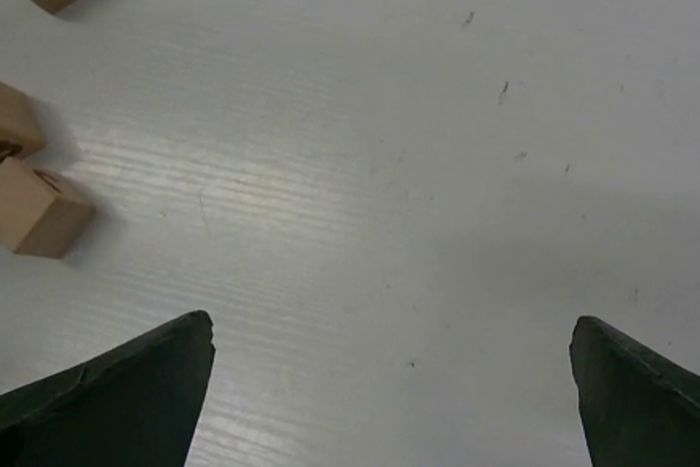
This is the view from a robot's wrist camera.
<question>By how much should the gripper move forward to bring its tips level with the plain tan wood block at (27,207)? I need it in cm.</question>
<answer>9.3</answer>
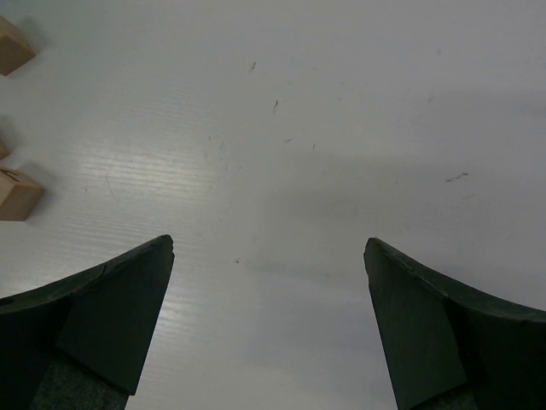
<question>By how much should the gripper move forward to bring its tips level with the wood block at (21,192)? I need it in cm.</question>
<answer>7.2</answer>
